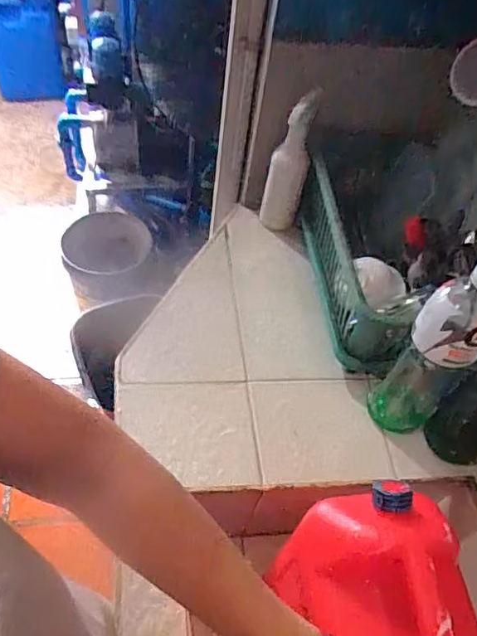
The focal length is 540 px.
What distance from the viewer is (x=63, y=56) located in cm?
215.6

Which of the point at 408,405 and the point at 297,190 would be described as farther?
the point at 297,190

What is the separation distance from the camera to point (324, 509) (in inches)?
22.52

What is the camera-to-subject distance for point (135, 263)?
1.83m

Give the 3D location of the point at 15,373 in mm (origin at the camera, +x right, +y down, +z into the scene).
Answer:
(-145, 38, 340)

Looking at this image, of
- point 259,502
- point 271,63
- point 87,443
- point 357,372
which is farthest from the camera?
point 271,63

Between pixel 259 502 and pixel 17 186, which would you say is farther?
pixel 17 186

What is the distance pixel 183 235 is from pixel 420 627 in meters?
1.68

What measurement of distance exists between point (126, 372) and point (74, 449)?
476 millimetres

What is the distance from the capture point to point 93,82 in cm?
175.4

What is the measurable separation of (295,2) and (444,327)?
558mm

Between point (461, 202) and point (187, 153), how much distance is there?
1.09 m

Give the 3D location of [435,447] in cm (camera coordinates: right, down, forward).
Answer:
(29.1, 19.8, 80.6)

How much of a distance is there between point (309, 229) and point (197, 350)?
0.32 meters

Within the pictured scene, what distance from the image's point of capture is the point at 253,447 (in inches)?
31.03

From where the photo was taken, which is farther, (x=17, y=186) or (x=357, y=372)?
(x=17, y=186)

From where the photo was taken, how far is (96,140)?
74.23 inches

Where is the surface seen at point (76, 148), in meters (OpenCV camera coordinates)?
(-0.533, -0.531, 1.848)

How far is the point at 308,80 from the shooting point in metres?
1.01

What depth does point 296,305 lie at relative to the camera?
0.96m

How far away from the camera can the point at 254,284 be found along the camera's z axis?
3.305 ft

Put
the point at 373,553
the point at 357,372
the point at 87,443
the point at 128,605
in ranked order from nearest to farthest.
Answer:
the point at 87,443 < the point at 373,553 < the point at 128,605 < the point at 357,372

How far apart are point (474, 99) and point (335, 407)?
0.48 meters
